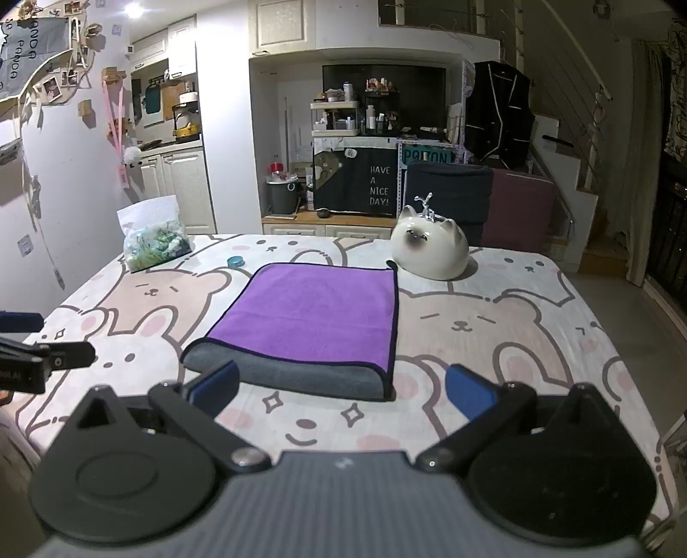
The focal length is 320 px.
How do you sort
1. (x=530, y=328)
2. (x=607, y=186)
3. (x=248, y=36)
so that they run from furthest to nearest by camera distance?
(x=607, y=186) → (x=248, y=36) → (x=530, y=328)

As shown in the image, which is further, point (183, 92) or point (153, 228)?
point (183, 92)

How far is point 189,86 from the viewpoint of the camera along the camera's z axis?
2164mm

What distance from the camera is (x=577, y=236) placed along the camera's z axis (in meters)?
1.989

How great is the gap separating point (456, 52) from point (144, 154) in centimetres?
256.4

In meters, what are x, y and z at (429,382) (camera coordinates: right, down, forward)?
(0.115, 0.121, 0.406)

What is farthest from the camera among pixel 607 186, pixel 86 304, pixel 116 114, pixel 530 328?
pixel 607 186

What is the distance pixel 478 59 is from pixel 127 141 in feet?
6.556

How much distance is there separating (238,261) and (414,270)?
386 millimetres

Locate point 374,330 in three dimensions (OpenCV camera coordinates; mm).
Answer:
(48, 60, 495)

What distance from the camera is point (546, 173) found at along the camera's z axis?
1.800 metres

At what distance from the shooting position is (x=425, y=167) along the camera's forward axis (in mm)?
1216

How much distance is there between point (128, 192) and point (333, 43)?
59.98 inches

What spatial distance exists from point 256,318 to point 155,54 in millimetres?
2752

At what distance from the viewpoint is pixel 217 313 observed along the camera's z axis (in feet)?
1.781

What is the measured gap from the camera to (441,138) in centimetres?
211.9

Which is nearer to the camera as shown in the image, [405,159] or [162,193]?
[405,159]

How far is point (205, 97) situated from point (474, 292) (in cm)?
232.6

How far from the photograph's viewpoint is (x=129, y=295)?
59.6cm

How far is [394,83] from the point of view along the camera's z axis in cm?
204.1

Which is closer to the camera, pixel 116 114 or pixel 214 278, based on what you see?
pixel 214 278

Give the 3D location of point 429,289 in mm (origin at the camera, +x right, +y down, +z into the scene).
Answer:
(165, -6, 598)

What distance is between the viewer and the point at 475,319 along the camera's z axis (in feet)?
1.686
